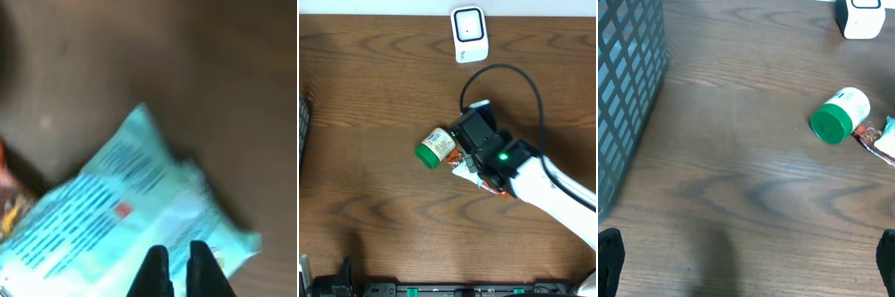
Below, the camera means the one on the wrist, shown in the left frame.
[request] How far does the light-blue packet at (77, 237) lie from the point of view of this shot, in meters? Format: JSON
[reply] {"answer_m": 0.181}
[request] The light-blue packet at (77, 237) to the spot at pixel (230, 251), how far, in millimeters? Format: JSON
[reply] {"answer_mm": 68}
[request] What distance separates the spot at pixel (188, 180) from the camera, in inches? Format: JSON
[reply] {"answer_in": 7.8}
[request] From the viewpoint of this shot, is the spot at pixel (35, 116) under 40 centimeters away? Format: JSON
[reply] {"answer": true}
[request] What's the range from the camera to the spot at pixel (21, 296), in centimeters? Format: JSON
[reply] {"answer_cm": 17.7}
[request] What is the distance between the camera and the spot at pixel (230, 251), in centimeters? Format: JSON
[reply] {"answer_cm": 20.1}
